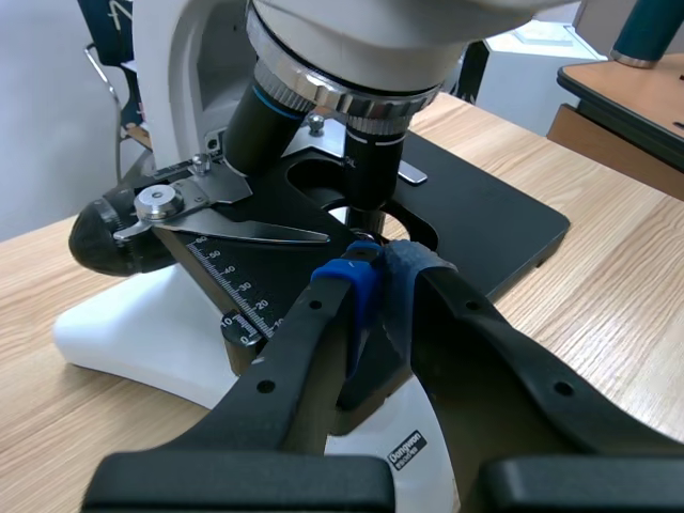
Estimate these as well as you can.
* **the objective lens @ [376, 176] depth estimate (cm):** 16
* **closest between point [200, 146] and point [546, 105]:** point [200, 146]
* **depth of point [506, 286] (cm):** 16
